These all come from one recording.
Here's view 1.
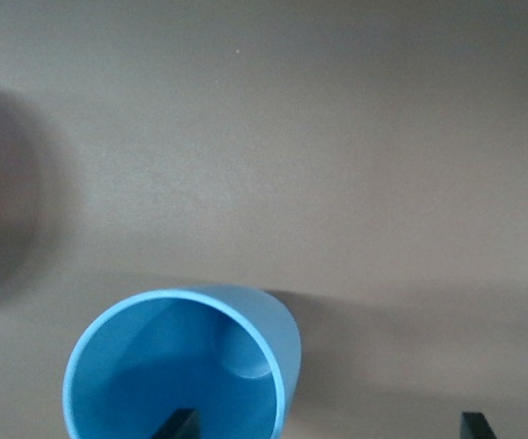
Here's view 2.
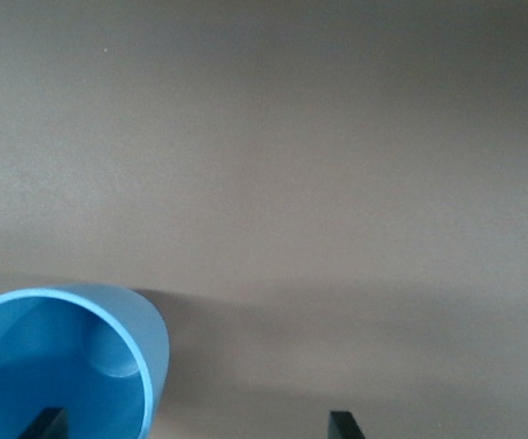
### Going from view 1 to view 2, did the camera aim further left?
No

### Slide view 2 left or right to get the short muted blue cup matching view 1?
Right

